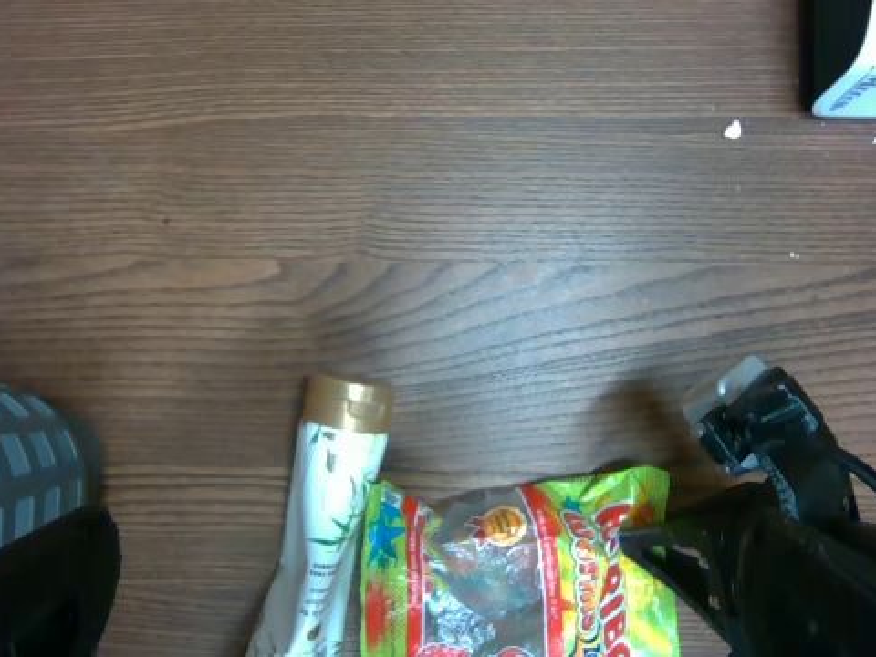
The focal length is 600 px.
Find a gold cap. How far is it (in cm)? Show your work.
Position in the image: (349, 404)
Endpoints: (305, 397), (391, 410)
Span in the image = √((391 − 305)² + (410 − 397)²) = 87 px
Real span ≈ 4.6 cm
Distance = focal length × real span ÷ span in the image = 600 × 4.6 ÷ 87 = 31.7 cm
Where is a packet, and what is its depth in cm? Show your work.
Position in the image: (499, 577)
Endpoints: (362, 562), (634, 562)
Span in the image = 634 − 362 = 272 px
Real span ≈ 14.7 cm
Distance = focal length × real span ÷ span in the image = 600 × 14.7 ÷ 272 = 32.4 cm
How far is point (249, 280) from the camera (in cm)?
35.4
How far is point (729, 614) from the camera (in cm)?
26.8
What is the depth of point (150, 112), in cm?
36.0
